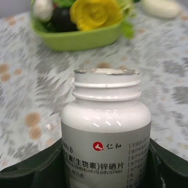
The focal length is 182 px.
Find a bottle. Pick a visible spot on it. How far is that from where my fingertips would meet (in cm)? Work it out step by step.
Where the fingertips would meet: at (106, 136), depth ~ 14.9 cm
Bottle: at (105, 138), depth ~ 8.0 cm
Forward = object depth - fingertip depth = 8.0 - 14.9 = -6.9 cm
Right of the fingertips ~ 0.0 cm
Down from the fingertips ~ -0.8 cm
Total distance = sqrt(forward**2 + right**2 + down**2) = sqrt((-6.9)**2 + 0.0**2 + (-0.8)**2) = 6.9 cm
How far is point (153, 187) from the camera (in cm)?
9.8
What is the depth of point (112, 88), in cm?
8.0
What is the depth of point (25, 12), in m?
0.70
